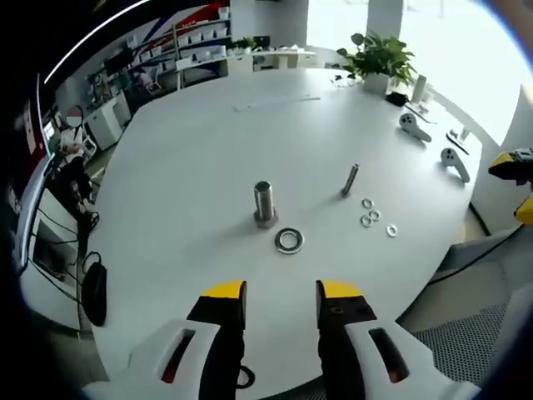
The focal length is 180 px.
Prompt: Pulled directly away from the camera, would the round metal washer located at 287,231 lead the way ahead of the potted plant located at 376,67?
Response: no

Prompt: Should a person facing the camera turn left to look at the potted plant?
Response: yes

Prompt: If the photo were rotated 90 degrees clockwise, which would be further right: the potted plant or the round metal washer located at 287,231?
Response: the potted plant

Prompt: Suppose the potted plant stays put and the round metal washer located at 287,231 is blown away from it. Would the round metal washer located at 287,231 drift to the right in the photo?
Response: no

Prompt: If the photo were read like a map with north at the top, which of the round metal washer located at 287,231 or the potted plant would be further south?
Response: the round metal washer

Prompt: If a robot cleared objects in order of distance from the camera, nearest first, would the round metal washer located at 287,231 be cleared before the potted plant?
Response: yes

